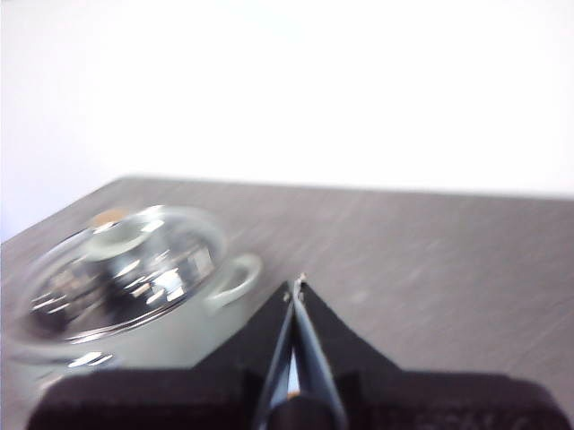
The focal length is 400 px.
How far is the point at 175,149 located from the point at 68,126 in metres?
0.318

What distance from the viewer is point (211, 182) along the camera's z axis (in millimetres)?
968

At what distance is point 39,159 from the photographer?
1.164 metres

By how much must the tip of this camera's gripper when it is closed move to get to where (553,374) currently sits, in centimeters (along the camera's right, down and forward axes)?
(26.2, 13.7, 27.4)

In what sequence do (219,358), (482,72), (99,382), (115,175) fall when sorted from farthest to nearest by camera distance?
(115,175) > (482,72) > (219,358) > (99,382)

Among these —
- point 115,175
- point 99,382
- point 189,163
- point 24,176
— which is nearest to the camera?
point 99,382

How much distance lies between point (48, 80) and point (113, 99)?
0.184m

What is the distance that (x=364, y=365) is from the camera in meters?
0.081

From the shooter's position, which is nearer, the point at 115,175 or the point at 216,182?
the point at 216,182

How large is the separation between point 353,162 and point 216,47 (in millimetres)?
361

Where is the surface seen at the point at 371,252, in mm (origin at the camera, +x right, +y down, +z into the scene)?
(121, 61, 632)

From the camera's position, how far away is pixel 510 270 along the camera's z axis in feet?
1.805

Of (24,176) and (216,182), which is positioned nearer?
(216,182)

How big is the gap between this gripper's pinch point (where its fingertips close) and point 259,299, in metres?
0.452

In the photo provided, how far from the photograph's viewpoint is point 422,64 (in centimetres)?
68.1

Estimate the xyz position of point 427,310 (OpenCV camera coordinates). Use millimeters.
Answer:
(167, 122, 509)

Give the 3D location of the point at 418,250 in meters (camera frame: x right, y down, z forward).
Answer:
(0.189, 0.056, 0.617)

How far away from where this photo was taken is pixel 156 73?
0.899 meters

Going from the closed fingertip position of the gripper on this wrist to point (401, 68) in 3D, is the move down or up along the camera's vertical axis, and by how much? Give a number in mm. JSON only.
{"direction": "up", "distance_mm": 276}

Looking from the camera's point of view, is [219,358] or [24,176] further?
[24,176]

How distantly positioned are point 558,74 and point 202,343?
24.82 inches

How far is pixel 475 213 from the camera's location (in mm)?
682

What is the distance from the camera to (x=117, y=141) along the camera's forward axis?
3.417ft

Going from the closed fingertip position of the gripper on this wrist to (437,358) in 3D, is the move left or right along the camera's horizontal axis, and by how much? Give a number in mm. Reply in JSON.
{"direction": "right", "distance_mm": 157}

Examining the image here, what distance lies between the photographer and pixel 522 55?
2.017 feet

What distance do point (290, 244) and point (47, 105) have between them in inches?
31.52

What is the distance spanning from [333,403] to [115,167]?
3.726 ft
